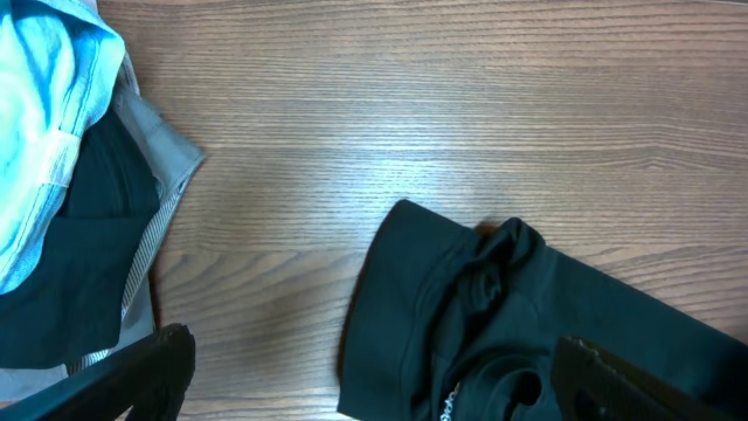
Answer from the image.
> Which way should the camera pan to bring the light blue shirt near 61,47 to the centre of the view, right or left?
left
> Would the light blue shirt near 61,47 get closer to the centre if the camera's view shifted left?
yes
